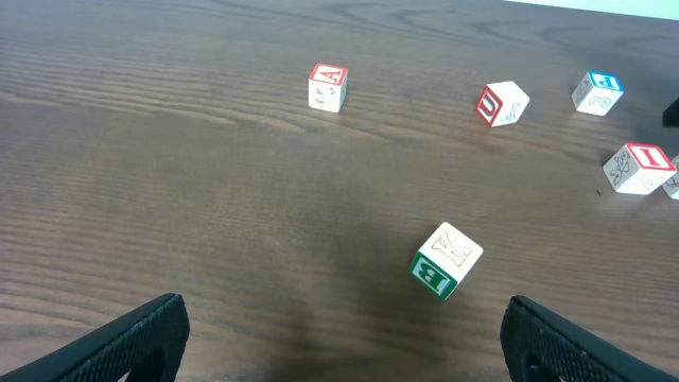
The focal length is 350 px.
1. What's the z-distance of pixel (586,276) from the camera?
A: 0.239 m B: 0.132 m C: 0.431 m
A
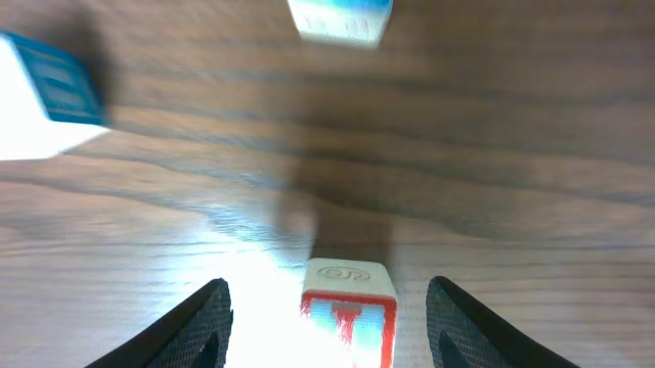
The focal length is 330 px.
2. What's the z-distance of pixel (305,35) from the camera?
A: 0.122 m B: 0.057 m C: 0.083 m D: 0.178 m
A
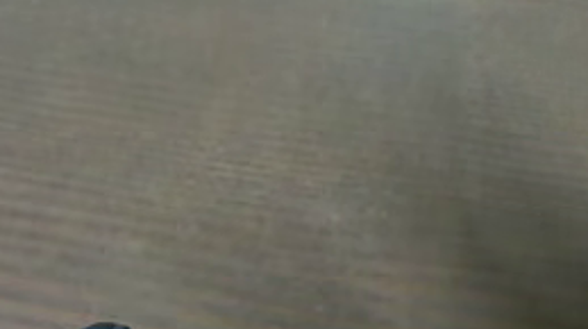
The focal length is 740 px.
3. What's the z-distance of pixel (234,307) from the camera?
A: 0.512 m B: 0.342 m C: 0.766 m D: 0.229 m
D
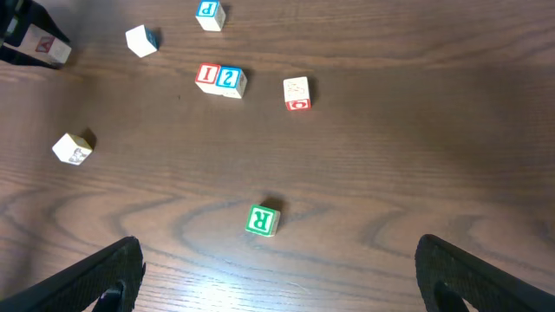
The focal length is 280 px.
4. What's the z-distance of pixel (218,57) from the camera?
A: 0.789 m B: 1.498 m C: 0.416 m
C
